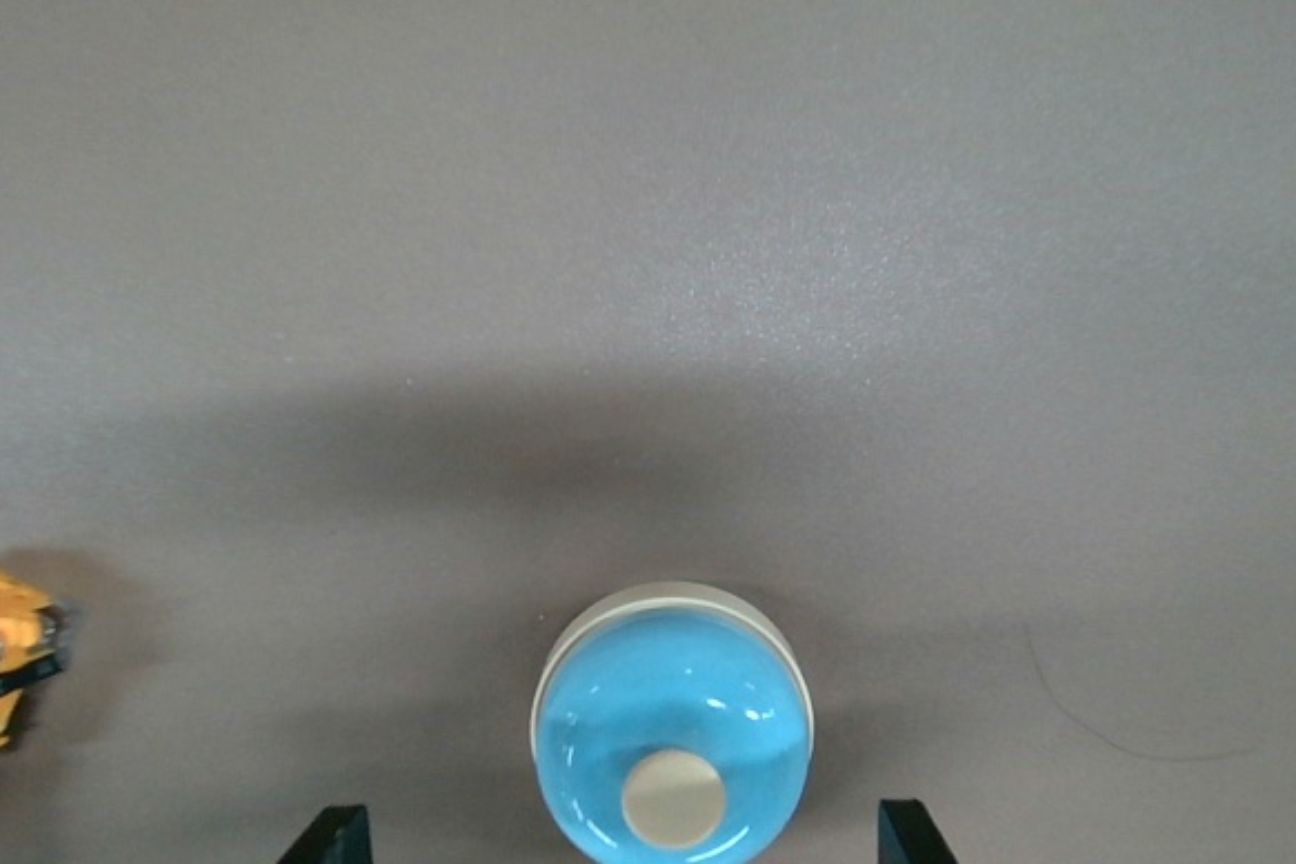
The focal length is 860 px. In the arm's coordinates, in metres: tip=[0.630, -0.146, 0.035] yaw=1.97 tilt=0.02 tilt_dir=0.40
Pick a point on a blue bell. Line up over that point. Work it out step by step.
Blue bell: pixel (679, 734)
Going straight down, the gripper lands at: (625, 809)
Error right in the image: about 0.011 m
Error up in the image: about 0.014 m
Image right, in the arm's axes = (cos(yaw), sin(yaw)) = (cos(1.97), sin(1.97)) = (-0.389, 0.921)
Image up, in the arm's axes = (-sin(yaw), cos(yaw)) = (-0.921, -0.389)
Move = error right * image right + error up * image up = 0.011 * (-0.389, 0.921) + 0.014 * (-0.921, -0.389) = (-0.017, 0.005) m
Goal = tip + move = (0.630, -0.146) + (-0.017, 0.005) = (0.613, -0.141) m
Length of the move = sqrt((-0.017)^2 + 0.005^2) = 0.018 m
Lined up before the move (within 0.02 m)? 0.018 < 0.02, so yes
